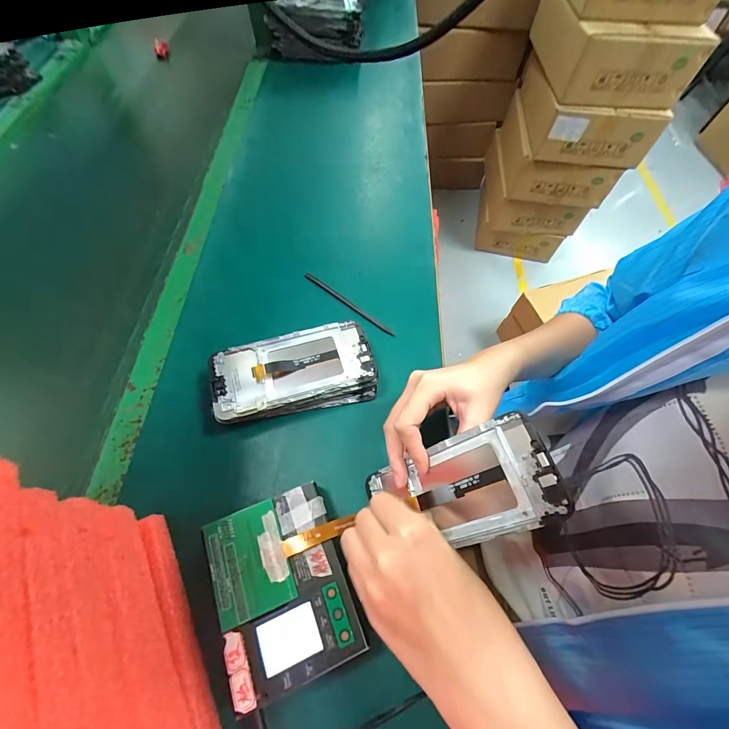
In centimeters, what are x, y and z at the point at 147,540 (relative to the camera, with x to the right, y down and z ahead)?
(-17.5, 14.2, 27.6)

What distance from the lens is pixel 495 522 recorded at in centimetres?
24.1

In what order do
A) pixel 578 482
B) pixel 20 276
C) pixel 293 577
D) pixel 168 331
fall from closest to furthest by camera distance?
pixel 293 577, pixel 578 482, pixel 168 331, pixel 20 276

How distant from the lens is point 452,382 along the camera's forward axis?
0.29 metres

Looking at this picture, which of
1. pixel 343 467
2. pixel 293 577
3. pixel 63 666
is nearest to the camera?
pixel 63 666

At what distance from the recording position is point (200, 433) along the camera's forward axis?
13.45 inches

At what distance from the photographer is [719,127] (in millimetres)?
1633

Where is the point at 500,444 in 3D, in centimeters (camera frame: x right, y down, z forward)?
(9.8, 5.8, 24.8)

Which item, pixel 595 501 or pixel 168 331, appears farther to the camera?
pixel 168 331

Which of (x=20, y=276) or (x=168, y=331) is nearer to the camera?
(x=168, y=331)

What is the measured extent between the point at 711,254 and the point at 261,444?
407 millimetres

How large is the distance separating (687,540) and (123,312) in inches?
40.19

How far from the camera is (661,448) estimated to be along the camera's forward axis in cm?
23.3

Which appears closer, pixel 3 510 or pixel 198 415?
pixel 3 510

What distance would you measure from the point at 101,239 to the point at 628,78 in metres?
1.30

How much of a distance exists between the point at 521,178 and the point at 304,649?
1.33 m

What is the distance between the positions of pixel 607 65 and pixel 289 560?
4.118ft

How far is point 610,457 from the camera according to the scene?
260 mm

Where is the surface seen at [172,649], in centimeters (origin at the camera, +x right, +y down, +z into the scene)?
(-13.6, 20.2, 24.2)

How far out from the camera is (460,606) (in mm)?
186

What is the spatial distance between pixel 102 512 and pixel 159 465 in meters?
0.09

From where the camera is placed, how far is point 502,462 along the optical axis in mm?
245

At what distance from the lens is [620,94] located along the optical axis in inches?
34.73
